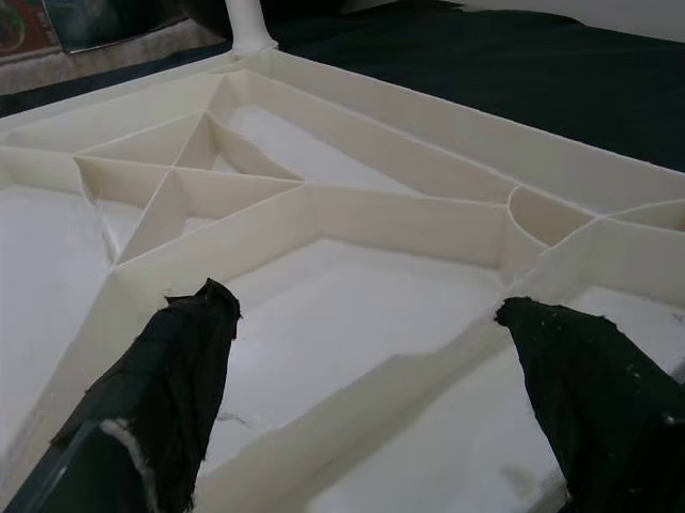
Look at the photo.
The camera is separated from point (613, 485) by 6.5 centimeters.
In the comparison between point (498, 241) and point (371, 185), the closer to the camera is point (498, 241).
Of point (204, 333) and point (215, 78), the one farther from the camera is point (215, 78).
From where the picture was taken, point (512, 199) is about 19.3 centimeters away.
